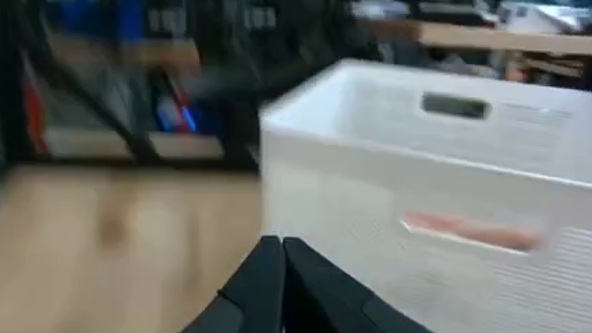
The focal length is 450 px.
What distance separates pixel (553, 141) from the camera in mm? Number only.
438
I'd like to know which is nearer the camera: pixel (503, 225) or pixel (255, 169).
pixel (503, 225)
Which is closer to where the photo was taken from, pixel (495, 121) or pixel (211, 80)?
pixel (495, 121)
